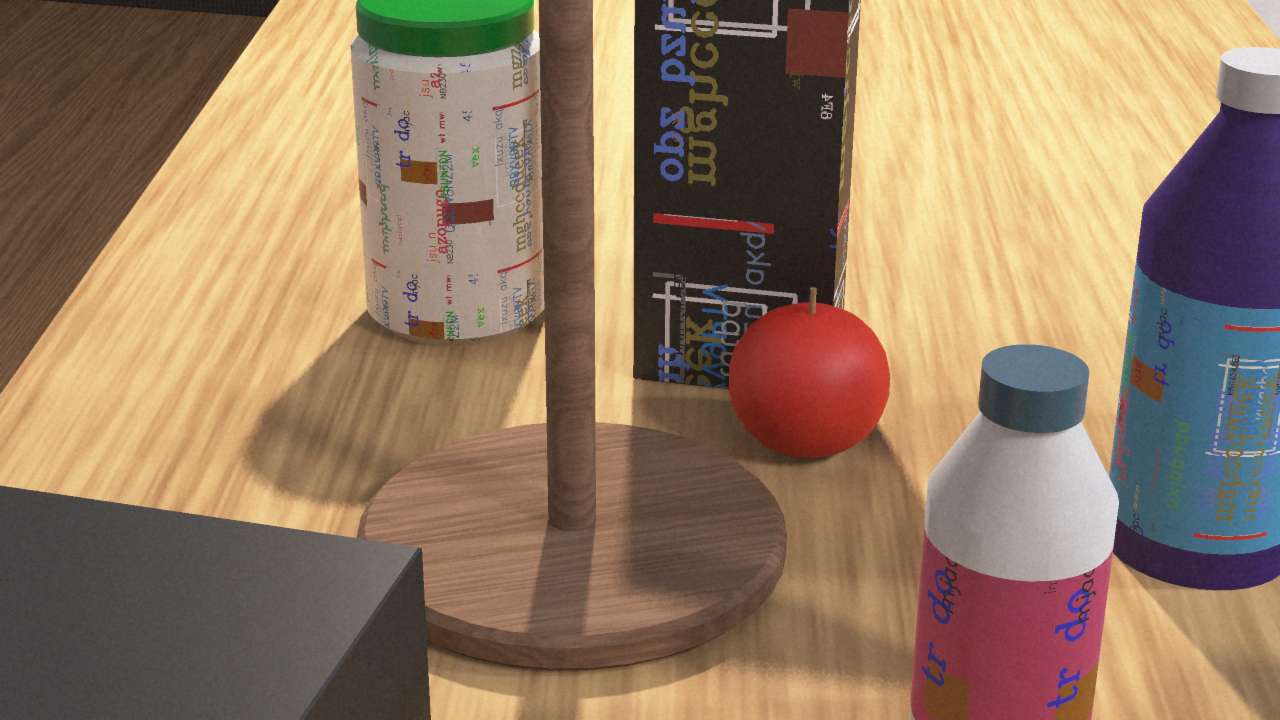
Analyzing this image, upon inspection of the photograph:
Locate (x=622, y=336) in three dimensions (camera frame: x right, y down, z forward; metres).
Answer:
(-0.008, -0.010, 0.885)

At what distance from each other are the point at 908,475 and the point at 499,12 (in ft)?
0.835

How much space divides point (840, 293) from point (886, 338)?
6.0 centimetres

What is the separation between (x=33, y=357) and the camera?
86.4 cm

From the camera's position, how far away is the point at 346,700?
54.8 cm

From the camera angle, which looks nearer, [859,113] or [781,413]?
[781,413]

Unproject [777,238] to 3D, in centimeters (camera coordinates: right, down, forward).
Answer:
(5.6, -4.9, 80.4)

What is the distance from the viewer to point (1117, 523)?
0.717 metres

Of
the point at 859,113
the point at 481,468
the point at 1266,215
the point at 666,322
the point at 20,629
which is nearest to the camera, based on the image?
the point at 20,629

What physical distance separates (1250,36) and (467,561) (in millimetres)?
810

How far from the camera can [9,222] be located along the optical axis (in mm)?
3260

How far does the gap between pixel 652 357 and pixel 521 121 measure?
0.114 m

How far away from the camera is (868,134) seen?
1.124m

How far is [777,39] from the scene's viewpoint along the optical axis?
0.768 m

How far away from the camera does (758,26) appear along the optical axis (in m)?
0.767

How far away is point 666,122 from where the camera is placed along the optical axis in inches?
31.21

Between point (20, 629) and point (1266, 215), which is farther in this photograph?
point (1266, 215)
